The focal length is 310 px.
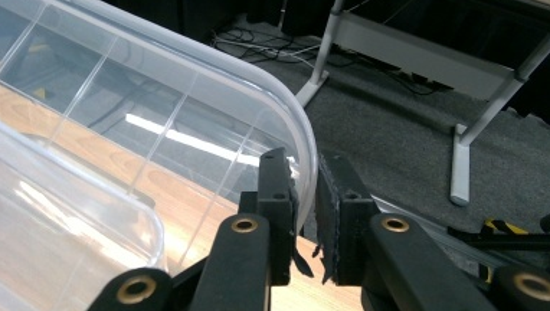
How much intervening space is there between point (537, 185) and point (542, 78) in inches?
22.07

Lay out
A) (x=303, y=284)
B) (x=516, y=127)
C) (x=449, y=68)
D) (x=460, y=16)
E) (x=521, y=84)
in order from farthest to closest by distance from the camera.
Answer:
(x=516, y=127) → (x=460, y=16) → (x=449, y=68) → (x=521, y=84) → (x=303, y=284)

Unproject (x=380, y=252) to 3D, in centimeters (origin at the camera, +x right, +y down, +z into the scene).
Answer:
(2.1, 2.0, 6.4)

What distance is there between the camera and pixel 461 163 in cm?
135.9

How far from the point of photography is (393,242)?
0.207 feet

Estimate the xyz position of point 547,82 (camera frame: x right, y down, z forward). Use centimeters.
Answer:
(136.6, -36.5, 155.0)

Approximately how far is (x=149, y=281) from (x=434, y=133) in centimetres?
166.7

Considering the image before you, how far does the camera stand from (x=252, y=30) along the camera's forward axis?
1853 mm

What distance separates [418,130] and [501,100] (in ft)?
1.176

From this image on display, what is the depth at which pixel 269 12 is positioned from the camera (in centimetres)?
188.6

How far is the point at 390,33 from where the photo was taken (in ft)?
4.313

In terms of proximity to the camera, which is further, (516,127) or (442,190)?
(516,127)

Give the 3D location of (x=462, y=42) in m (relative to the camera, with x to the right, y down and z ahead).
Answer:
(0.908, -0.547, 1.496)

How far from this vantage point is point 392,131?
58.24 inches

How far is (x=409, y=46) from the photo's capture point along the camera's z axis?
4.313 ft

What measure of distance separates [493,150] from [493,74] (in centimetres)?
44.6

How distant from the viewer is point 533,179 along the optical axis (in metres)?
1.416

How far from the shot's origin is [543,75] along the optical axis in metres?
1.537

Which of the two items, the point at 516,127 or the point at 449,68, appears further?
the point at 516,127

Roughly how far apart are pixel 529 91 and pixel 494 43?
382 mm

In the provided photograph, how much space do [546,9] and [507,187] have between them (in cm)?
96.7

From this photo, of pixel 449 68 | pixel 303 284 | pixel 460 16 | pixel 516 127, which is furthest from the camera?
pixel 516 127

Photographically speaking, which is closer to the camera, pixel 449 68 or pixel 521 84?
pixel 521 84
